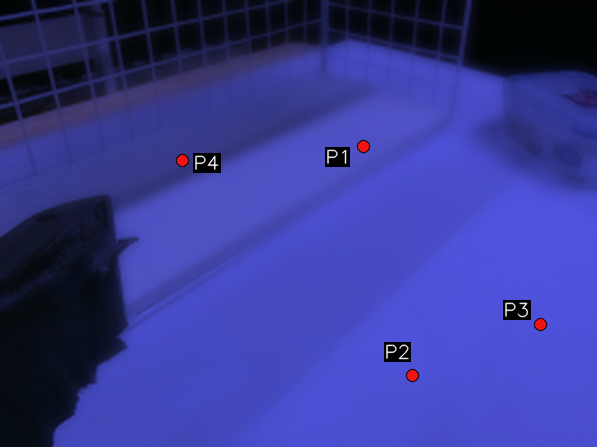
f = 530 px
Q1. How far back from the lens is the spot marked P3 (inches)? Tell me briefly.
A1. The depth of the spot marked P3 is 10.8 inches.

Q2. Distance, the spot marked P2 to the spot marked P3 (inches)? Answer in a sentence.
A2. In the real scene, the spot marked P2 and the spot marked P3 are separated by 3.2 inches, point to point.

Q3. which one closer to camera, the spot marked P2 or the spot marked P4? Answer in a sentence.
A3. Measured from the camera, the closer of the spot marked P2 and the spot marked P4 is the spot marked P2.

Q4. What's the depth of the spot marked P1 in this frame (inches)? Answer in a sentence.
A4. The spot marked P1 has a depth from the camera of 16.2 inches.

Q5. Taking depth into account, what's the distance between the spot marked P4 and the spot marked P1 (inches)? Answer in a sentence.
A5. Taking depth into account, the spot marked P4 and the spot marked P1 are 5.5 inches apart.

